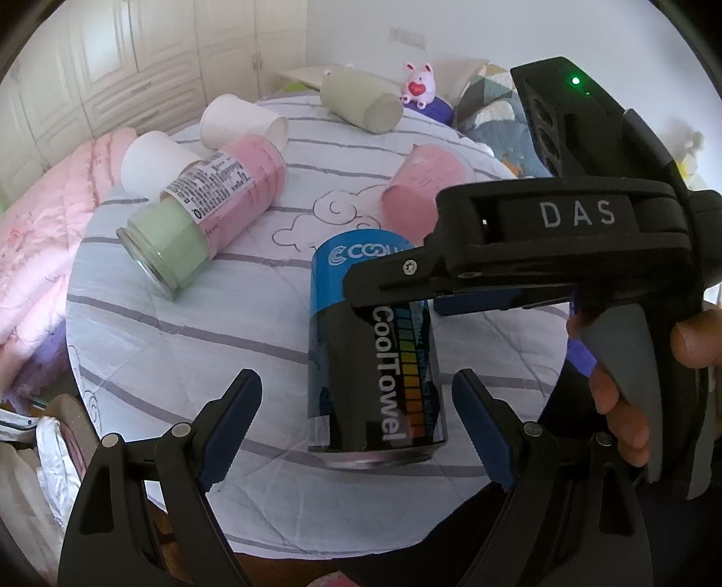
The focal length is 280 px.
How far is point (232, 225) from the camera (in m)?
0.181
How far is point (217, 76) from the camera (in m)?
1.203
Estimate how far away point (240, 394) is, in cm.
9.3
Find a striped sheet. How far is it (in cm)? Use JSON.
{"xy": [149, 359], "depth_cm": 14.6}
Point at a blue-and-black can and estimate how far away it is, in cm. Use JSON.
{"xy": [374, 388], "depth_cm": 10.1}
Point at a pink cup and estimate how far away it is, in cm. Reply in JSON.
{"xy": [429, 170], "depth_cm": 18.6}
